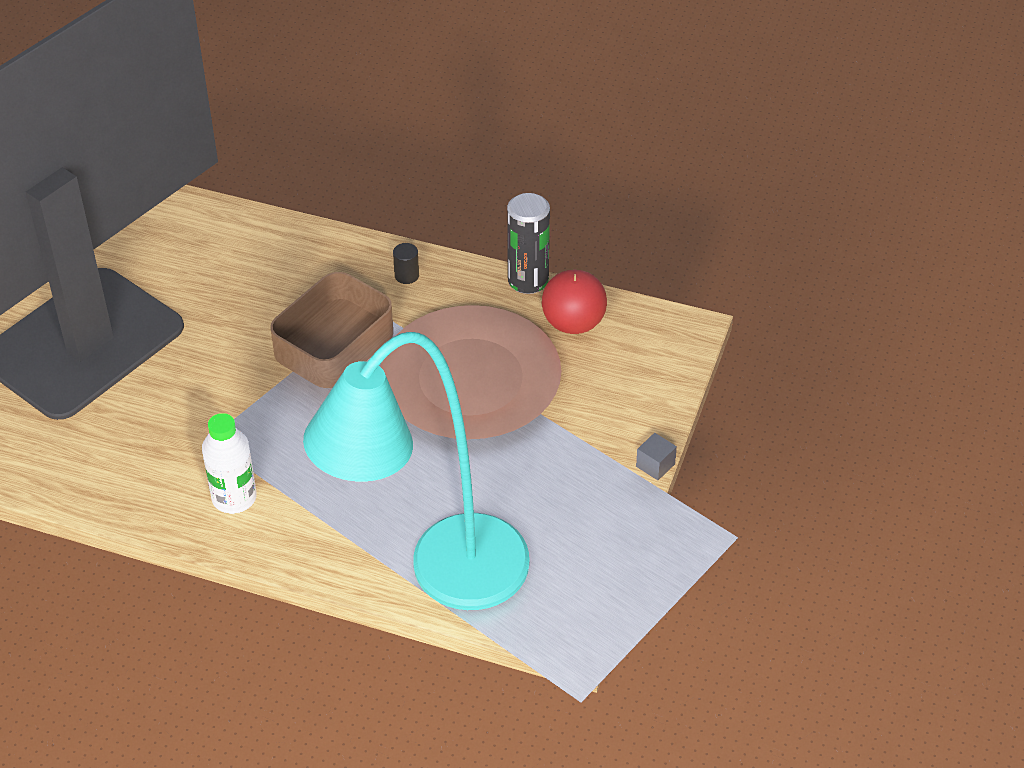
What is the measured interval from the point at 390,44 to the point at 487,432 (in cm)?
200.3

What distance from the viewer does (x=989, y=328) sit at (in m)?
3.535

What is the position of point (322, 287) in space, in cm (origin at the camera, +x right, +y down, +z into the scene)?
(-24.0, -12.2, 241.3)

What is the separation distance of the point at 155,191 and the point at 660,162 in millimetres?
1677

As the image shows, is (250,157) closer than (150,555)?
No

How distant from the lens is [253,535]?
219.6 centimetres

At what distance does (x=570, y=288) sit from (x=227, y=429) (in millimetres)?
483

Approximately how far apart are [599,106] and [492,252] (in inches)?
19.22

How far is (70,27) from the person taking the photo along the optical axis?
2106 mm

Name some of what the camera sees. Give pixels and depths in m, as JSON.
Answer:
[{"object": "can", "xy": [528, 242], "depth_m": 2.383}, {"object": "plate", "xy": [483, 368], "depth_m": 2.363}]

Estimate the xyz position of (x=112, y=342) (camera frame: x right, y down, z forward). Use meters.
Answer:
(-0.501, -0.052, 2.387)

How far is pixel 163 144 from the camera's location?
2327mm

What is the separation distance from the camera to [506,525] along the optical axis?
2.181 meters

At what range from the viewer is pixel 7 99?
2.083 metres

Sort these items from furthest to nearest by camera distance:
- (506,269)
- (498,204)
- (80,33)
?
(498,204) > (506,269) > (80,33)

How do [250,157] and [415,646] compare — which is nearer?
[415,646]

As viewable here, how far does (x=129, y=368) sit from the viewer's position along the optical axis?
2.359 metres

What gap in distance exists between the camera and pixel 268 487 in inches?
88.31
